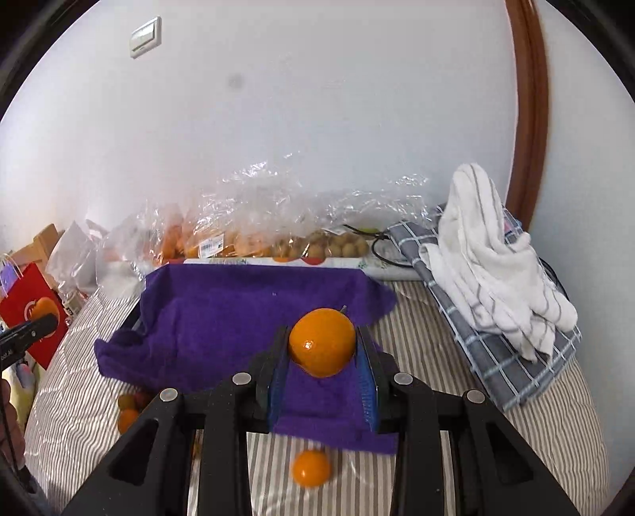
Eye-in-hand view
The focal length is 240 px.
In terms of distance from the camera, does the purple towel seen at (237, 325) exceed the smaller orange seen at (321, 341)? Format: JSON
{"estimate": true}

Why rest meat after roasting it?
Resting lets the juices settle so the meat stays moist when it is cut.

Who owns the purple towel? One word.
Unknown

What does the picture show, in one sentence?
A black gripper is positioned around an orange fruit above a purple towel on a striped cloth, with bagged produce and folded cloths behind it.

